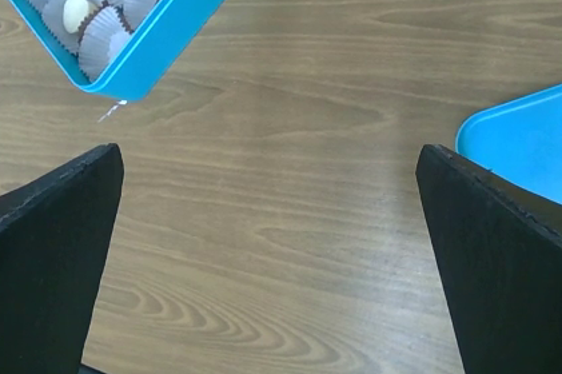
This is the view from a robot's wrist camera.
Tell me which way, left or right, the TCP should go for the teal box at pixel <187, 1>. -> left
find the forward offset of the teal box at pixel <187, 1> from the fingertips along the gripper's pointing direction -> roughly 24.0 cm
